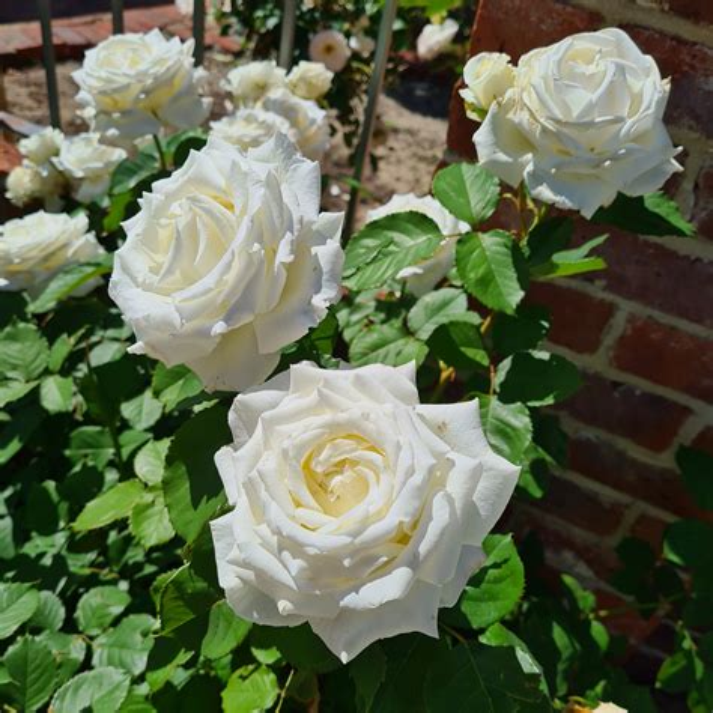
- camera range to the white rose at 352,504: 0.450 m
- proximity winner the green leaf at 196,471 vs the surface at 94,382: the green leaf at 196,471
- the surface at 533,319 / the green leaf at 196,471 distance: 0.214 m
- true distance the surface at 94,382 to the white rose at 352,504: 0.361 m
